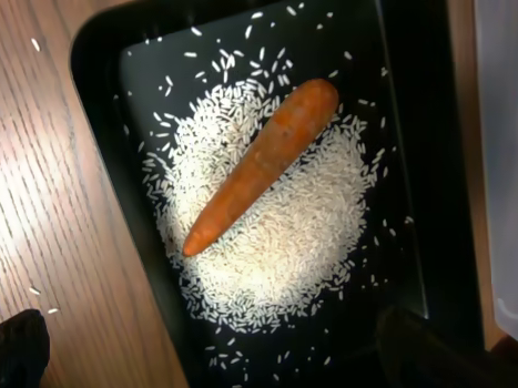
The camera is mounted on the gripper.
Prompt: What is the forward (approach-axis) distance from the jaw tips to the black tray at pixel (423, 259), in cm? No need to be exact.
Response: 14 cm ahead.

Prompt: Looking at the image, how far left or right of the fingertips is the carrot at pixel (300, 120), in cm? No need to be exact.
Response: Approximately 5 cm right.

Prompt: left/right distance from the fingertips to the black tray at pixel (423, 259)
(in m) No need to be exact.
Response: I'd say 0.15 m right.

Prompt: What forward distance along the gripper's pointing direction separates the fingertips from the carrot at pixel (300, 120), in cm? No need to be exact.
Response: Approximately 12 cm.

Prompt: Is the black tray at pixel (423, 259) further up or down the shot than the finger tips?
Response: In the shot, the black tray at pixel (423, 259) appears further up.

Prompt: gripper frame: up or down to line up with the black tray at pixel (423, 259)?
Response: The gripper should go down.

